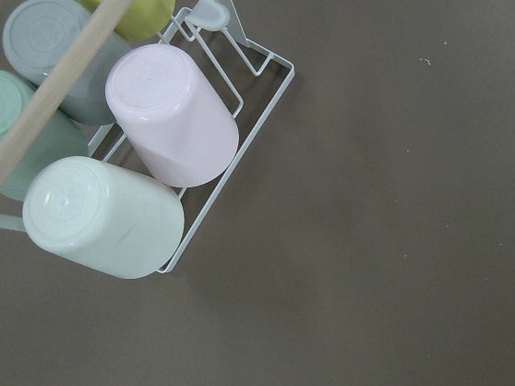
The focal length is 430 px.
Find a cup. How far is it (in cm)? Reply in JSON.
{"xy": [99, 214], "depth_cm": 24.1}
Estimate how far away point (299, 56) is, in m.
0.42
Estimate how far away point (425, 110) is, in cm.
40.7
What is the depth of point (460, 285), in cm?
37.5
